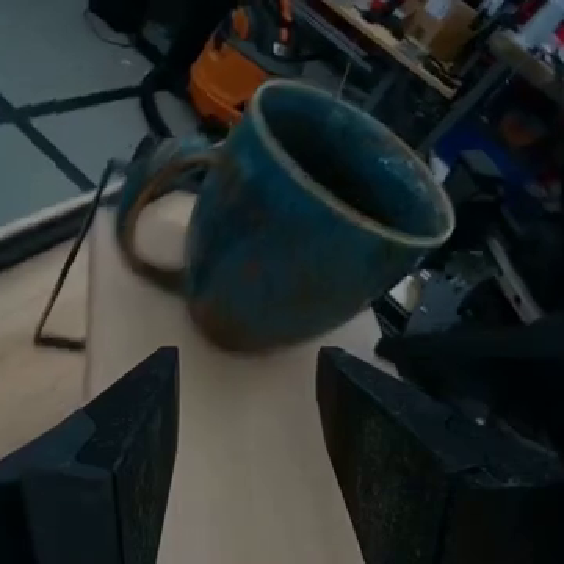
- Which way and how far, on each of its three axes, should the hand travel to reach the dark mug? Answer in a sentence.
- The gripper-frame move from the fingertips to the dark mug is 2.9 centimetres to the right, 2.0 centimetres up and 7.8 centimetres forward.
